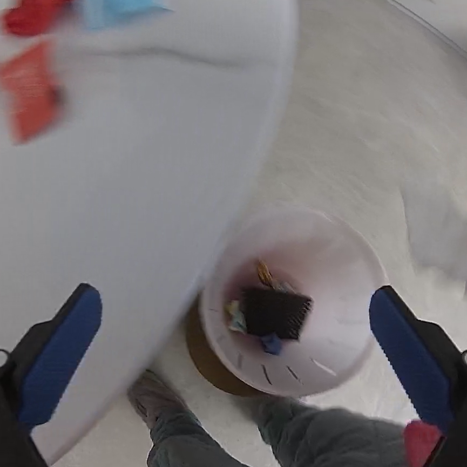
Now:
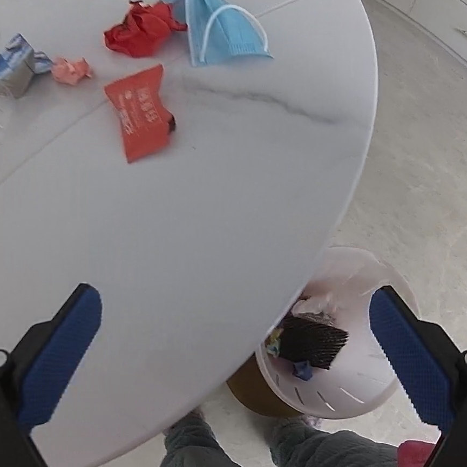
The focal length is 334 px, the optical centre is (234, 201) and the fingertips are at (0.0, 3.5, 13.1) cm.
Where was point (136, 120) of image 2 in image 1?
[25, 98]
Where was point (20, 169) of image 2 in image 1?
out of view
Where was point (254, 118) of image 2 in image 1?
[147, 74]
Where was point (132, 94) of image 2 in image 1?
[20, 73]
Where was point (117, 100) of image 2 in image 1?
[8, 83]
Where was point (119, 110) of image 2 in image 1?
[11, 93]
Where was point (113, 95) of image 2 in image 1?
[4, 78]
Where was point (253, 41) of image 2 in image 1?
out of view
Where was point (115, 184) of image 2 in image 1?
[9, 169]
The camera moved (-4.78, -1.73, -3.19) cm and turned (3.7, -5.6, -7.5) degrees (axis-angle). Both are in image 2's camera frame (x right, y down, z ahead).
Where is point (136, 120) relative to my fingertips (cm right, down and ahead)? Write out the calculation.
Same point in image 1: (25, 98)
Lens distortion: too large to triangulate
Depth ≈ 25.5 cm
Right of the camera ≈ -7.9 cm
Down from the camera ≈ -6.5 cm
From the fingertips = (right, down, depth) - fingertips = (-7.9, -6.5, 25.5) - (0.0, 3.5, 13.1) = (-7.9, -10.0, 12.4) cm
Would the fingertips close on that exact spot? no
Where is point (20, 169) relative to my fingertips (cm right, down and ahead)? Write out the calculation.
Same point in image 1: out of view, so can't triangulate
Depth ≈ 25.6 cm
Right of the camera ≈ -19.4 cm
Down from the camera ≈ -2.9 cm
From the fingertips = (right, down, depth) - fingertips = (-19.4, -2.9, 25.6) - (0.0, 3.5, 13.1) = (-19.4, -6.4, 12.5) cm
Would the fingertips close on that exact spot? no
